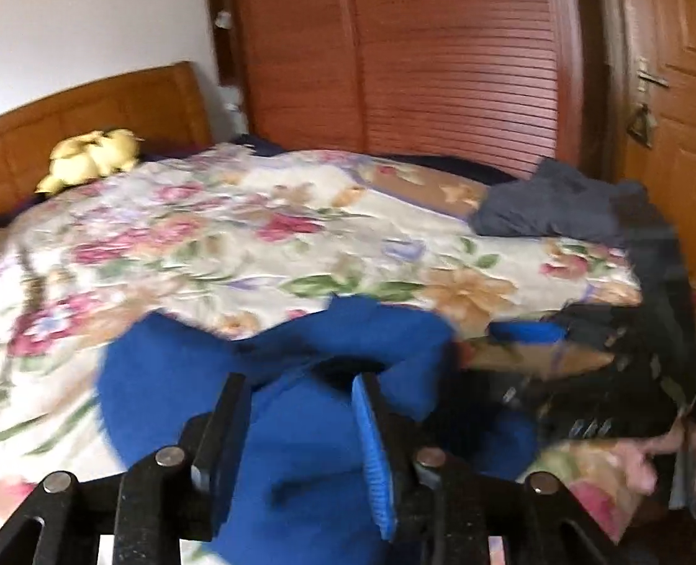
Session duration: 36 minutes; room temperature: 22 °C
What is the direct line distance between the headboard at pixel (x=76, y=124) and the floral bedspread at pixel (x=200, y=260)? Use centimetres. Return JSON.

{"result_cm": 130}

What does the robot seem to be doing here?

It seems to be handling or folding clothing on a bed.

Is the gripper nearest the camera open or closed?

The gripper is open, with a gap between its two fingers.

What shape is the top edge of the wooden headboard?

Its top edge is a gentle curve that rises toward the right end.

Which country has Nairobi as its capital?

Kenya

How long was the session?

36 minutes

